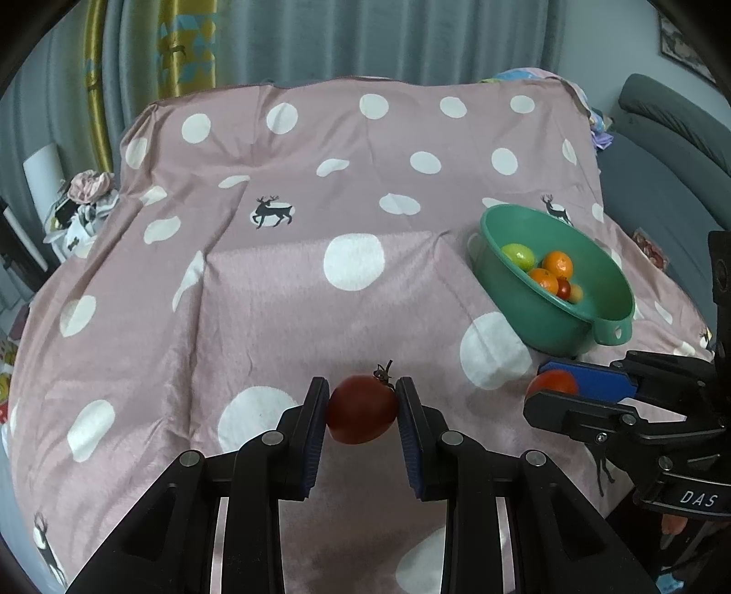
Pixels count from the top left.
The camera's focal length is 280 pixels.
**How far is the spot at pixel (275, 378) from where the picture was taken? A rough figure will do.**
The spot at pixel (275, 378) sits about 0.22 m away.

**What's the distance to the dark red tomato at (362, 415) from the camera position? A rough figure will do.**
Somewhere near 0.10 m.

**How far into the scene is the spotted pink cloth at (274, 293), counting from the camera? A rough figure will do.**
Approximately 0.28 m.

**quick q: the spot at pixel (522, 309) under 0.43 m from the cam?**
Yep

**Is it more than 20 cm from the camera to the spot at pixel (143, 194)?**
Yep

